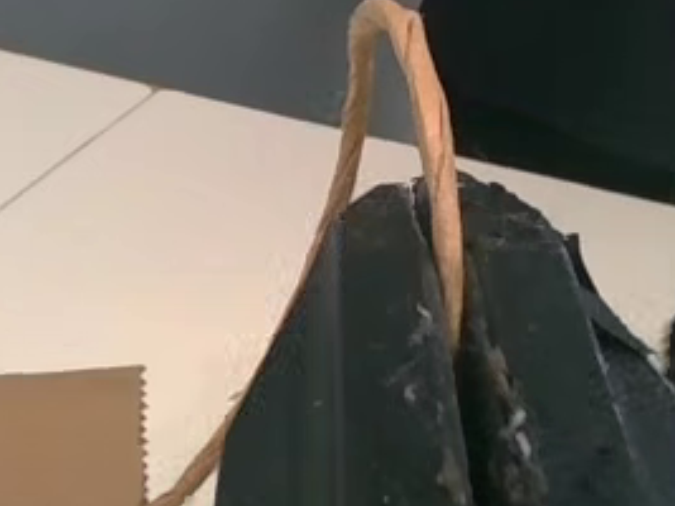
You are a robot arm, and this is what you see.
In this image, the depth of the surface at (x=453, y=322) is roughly 70 millimeters.
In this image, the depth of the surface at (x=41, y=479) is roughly 124 millimeters.
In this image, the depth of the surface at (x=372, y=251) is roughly 75 millimeters.
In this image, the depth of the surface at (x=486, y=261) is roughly 74 millimeters.
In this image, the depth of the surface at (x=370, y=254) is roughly 75 millimeters.
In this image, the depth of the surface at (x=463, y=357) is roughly 69 millimeters.
